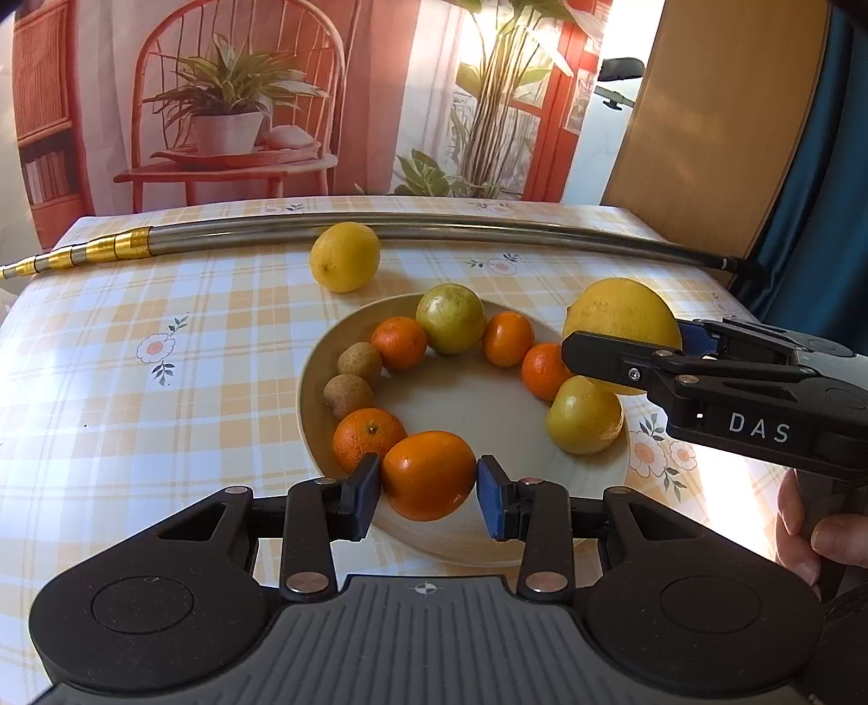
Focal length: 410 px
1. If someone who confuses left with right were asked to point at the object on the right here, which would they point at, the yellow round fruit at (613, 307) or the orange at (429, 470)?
the orange
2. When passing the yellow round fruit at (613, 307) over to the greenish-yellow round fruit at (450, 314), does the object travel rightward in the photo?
no
